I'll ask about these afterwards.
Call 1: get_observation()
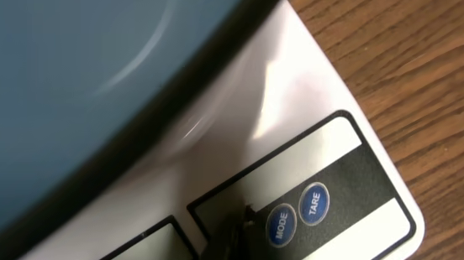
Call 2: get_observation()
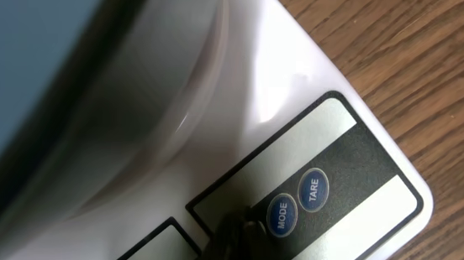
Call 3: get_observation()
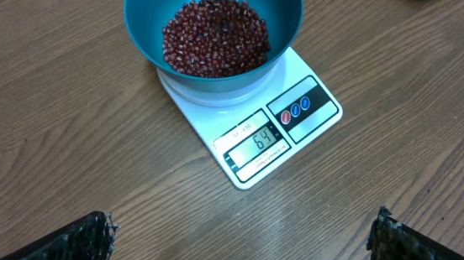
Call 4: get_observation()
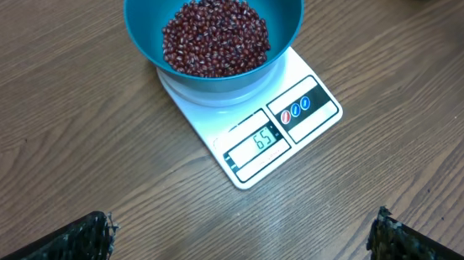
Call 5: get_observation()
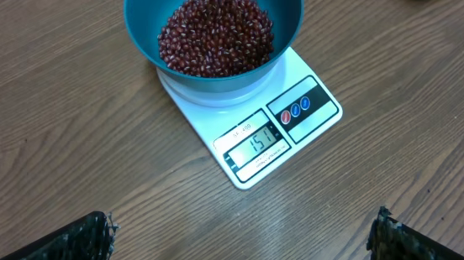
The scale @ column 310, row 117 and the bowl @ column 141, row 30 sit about 7.8 in from each other.
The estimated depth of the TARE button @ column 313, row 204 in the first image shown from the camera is 3.8 in.
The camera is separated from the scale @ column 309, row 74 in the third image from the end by 12.5 in.
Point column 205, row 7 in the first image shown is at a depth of 4.3 in.
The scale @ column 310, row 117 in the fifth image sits 12.1 in from the camera.
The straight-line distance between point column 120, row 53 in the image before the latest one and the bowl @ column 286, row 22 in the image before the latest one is 8.4 in.
